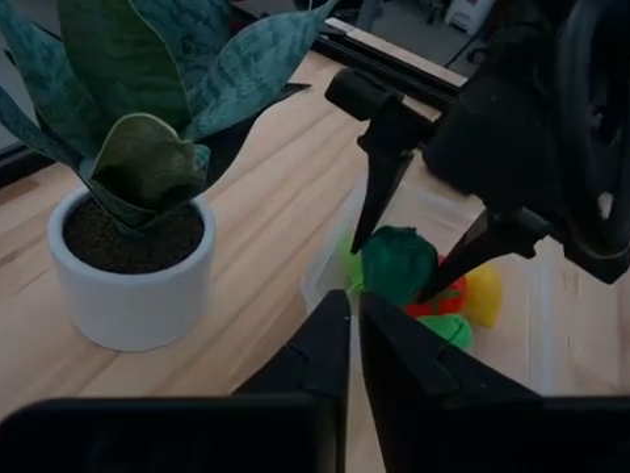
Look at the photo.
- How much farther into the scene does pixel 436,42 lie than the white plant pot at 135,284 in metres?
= 3.303
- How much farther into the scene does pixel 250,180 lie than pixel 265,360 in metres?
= 0.138
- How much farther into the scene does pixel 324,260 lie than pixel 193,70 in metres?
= 0.056
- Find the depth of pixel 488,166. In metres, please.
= 0.180
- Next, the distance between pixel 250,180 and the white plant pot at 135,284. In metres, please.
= 0.223
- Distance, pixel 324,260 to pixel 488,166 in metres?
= 0.147
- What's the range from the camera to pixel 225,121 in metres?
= 0.197
